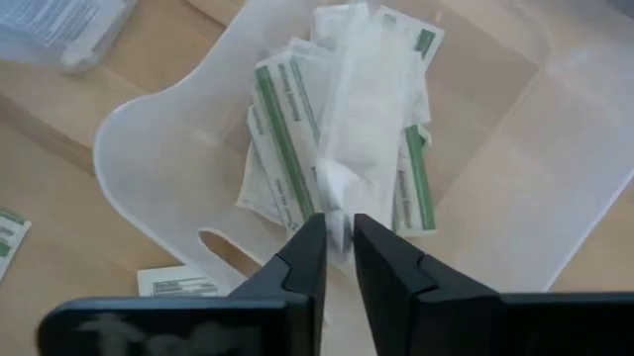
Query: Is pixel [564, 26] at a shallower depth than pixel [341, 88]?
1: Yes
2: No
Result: 2: No
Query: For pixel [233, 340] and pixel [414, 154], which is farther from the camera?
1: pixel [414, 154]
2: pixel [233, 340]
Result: 1: pixel [414, 154]
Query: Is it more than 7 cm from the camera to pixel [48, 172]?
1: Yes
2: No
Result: 1: Yes
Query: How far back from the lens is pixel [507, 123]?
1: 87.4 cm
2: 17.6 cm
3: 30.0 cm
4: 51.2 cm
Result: 2: 17.6 cm
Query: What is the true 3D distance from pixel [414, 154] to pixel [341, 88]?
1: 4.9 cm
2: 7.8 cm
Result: 1: 4.9 cm
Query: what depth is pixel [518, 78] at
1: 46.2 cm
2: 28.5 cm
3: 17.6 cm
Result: 3: 17.6 cm
